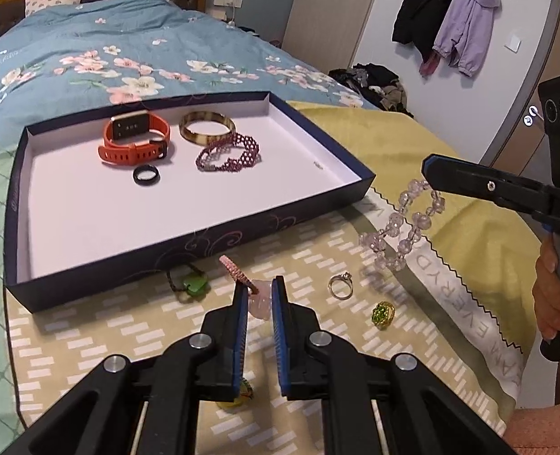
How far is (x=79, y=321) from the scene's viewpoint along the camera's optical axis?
0.124 metres

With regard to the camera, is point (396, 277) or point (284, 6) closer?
point (396, 277)

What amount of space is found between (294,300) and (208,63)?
0.853 metres

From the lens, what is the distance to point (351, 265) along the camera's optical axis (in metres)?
0.214

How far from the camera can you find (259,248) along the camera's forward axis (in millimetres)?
201

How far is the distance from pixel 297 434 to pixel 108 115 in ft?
1.021

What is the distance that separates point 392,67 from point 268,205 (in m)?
1.869

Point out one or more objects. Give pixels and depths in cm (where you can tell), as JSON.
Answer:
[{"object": "clear bead bracelet", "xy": [405, 226]}, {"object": "pink pendant", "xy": [260, 303], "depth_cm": 13.4}, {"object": "pink cord", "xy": [235, 269]}, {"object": "green-stone gold ring", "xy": [383, 312]}, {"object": "purple bead bracelet", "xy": [228, 154]}, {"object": "dark box lid", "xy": [146, 258], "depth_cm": 14.3}]

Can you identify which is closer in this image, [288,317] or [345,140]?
[288,317]

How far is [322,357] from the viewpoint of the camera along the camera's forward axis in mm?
76

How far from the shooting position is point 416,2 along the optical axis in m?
1.097

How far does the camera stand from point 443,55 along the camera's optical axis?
1134 millimetres

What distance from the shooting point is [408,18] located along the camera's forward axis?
1.190 metres

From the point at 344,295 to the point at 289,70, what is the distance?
88.7cm

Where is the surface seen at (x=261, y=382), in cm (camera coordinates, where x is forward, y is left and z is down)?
(13.7, 0.9, 8.6)

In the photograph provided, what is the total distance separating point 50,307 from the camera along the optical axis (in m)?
0.120

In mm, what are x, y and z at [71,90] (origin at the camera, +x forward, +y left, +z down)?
(363, 382, -252)

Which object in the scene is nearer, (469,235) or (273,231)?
(273,231)
